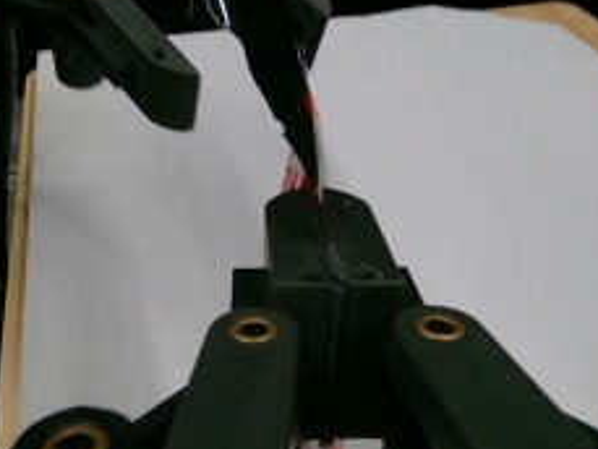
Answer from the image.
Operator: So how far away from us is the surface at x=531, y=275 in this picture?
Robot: 34.5 centimeters
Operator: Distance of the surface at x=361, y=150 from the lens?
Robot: 41.9 centimeters
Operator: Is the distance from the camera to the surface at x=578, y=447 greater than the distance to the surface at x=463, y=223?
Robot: no
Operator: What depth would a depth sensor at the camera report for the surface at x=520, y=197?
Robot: 39.3 centimeters
